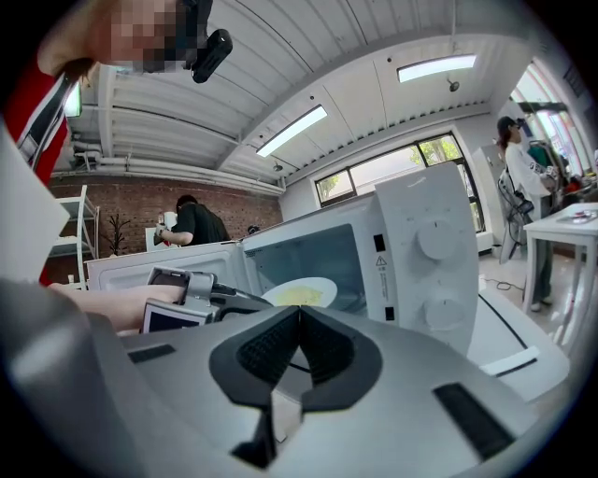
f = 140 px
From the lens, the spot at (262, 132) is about 1.91 m away.
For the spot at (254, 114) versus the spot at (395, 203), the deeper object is the spot at (254, 114).
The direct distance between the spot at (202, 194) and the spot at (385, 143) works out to 3.77 m.
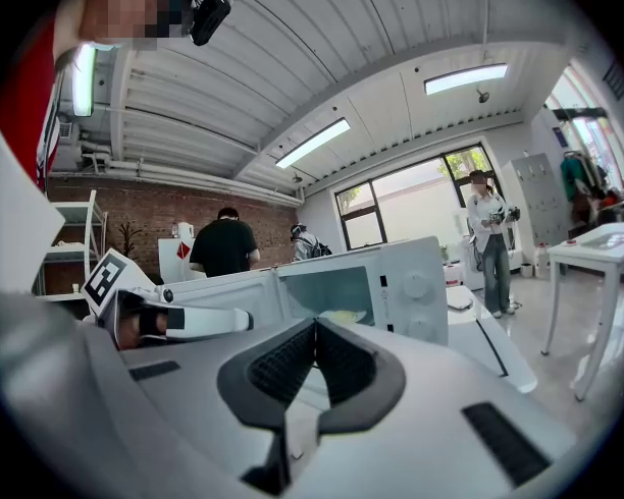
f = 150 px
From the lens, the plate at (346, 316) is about 0.41 m away.
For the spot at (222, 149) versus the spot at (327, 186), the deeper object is the spot at (327, 186).
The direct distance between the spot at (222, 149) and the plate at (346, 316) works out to 2.65 m.
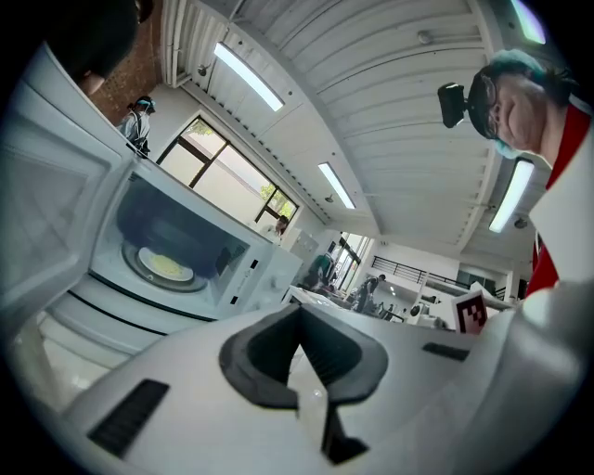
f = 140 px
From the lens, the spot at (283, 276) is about 0.31 m away.
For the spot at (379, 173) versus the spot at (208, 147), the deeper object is the spot at (208, 147).
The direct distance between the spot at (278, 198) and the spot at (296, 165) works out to 1.05 m.
